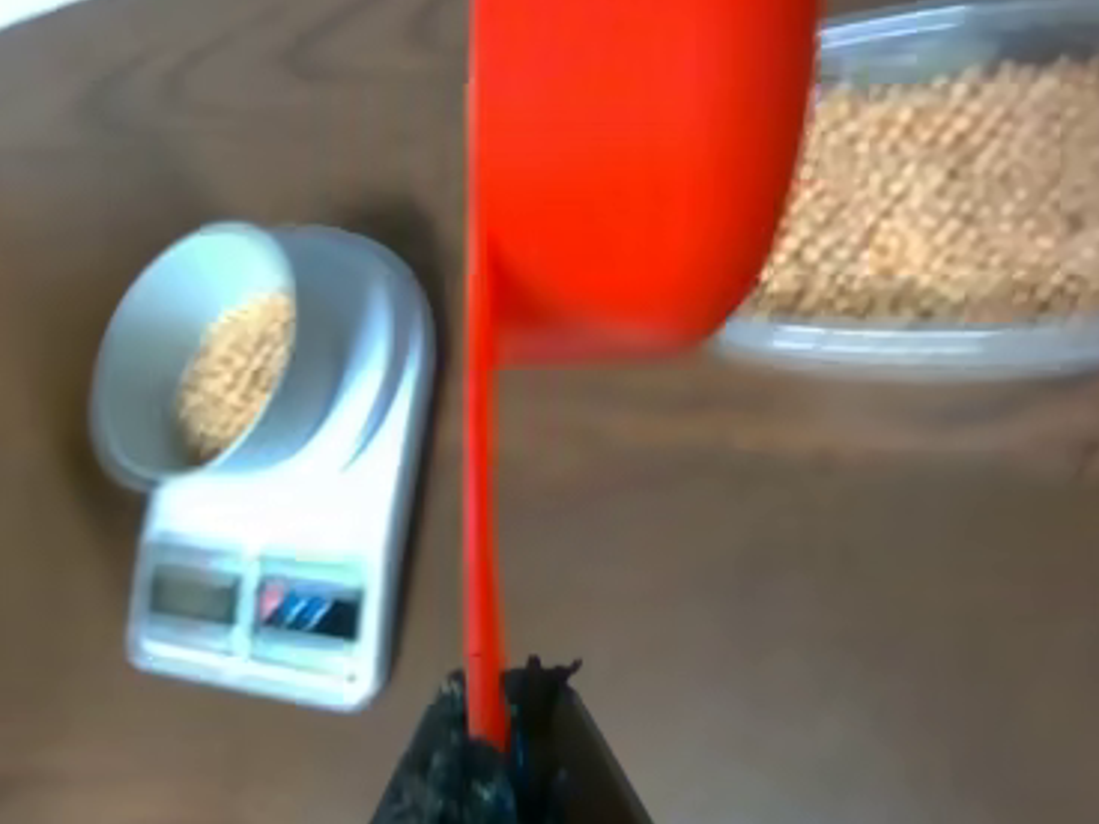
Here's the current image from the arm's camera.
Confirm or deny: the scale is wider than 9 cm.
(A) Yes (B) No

(A) Yes

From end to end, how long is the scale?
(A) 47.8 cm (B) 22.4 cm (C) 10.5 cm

(B) 22.4 cm

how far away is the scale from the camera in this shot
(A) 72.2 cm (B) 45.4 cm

(B) 45.4 cm

